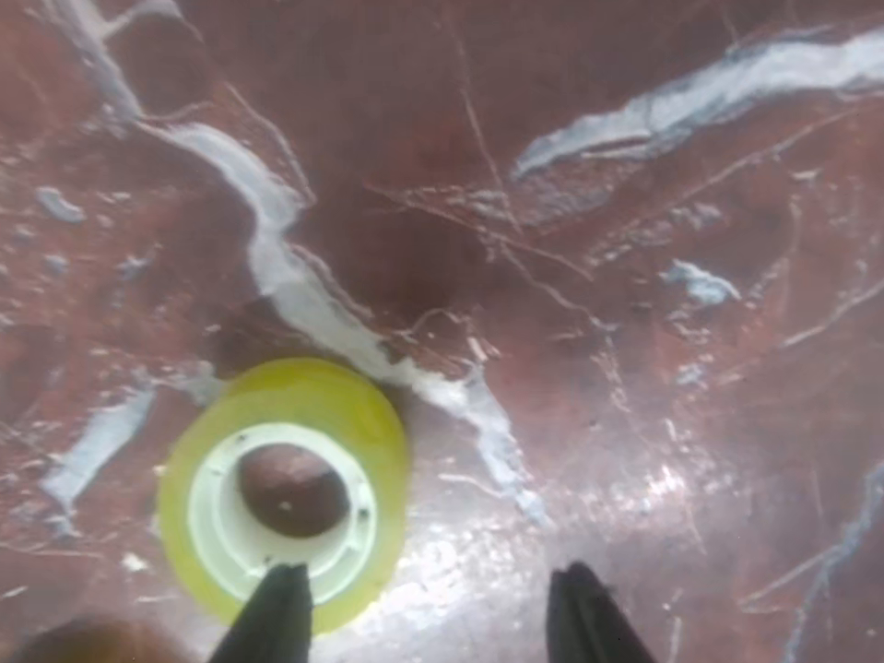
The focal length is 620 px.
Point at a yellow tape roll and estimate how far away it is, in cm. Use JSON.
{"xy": [297, 402], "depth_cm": 11.9}
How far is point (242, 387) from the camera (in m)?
0.125
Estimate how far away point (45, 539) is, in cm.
14.1
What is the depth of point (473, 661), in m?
0.143
